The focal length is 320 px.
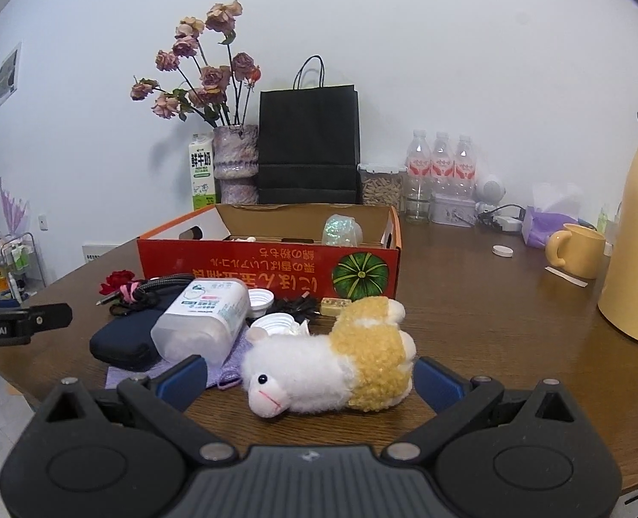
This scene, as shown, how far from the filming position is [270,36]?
750 millimetres

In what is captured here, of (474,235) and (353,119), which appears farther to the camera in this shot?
(353,119)

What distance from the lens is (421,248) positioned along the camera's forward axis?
0.53 m

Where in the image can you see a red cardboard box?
(243, 269)

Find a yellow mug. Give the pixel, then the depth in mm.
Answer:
[576, 250], 417 mm

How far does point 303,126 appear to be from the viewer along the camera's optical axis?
0.73 m

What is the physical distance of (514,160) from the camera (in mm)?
723

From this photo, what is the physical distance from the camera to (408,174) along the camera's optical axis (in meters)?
0.73

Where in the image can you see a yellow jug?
(630, 239)

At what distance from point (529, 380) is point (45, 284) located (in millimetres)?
2136

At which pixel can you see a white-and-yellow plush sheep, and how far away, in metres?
[332, 368], 0.185 metres

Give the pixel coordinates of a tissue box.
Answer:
(544,227)

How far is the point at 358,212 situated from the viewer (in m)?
0.53

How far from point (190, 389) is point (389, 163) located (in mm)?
808

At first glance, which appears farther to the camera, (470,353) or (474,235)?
(474,235)

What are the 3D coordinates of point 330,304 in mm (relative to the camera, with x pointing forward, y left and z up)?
(327, -12, -47)

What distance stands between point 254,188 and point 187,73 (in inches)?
18.59

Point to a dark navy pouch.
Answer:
(119, 342)

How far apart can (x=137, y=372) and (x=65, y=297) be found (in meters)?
0.27

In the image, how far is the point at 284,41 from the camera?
2.458 ft

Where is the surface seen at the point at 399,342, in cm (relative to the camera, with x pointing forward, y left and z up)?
(19.2, -5.1, -5.2)

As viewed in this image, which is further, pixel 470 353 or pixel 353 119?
pixel 353 119

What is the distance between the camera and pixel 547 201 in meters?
0.56
